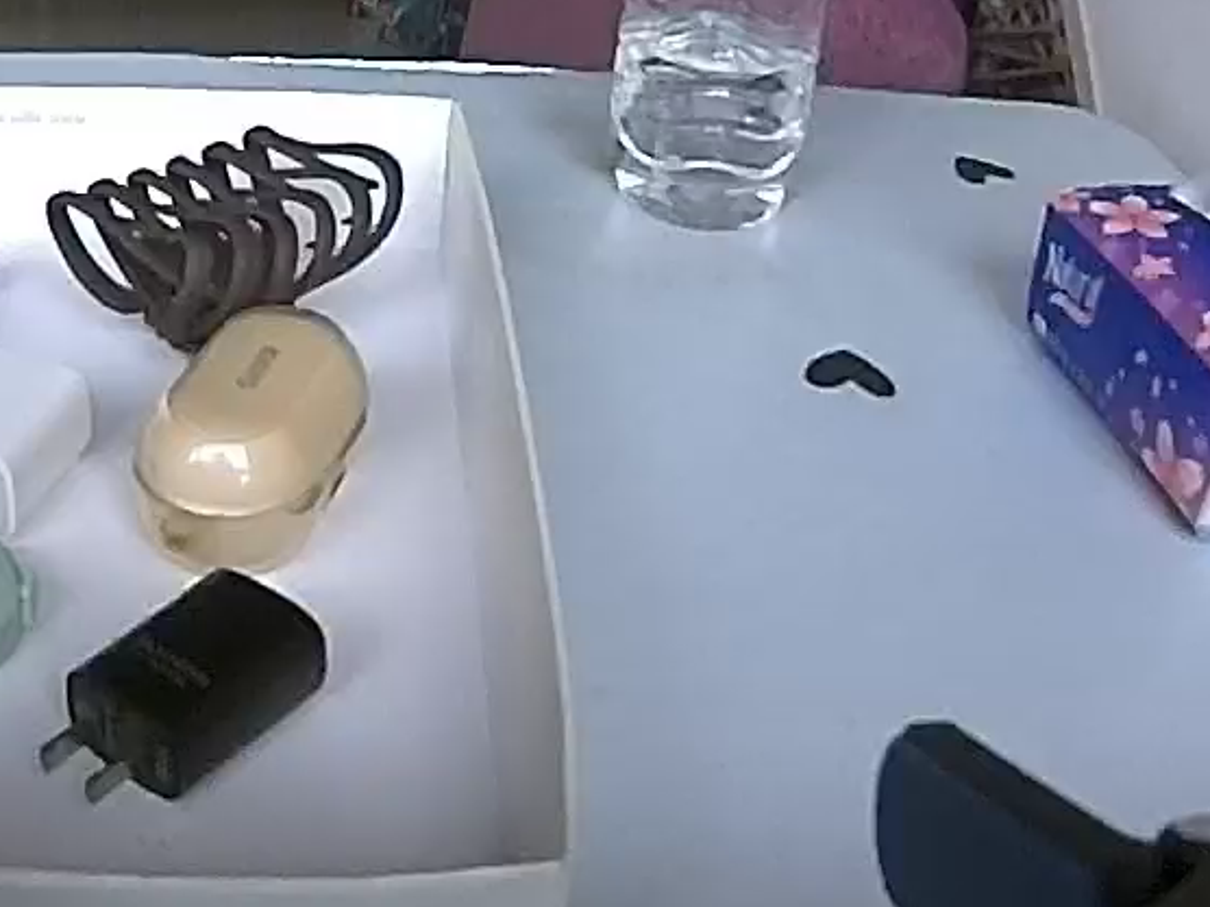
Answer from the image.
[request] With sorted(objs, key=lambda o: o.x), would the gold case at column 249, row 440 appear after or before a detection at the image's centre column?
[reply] before
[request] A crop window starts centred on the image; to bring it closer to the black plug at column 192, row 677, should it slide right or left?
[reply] left
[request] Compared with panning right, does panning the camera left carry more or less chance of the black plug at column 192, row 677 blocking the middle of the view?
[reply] more
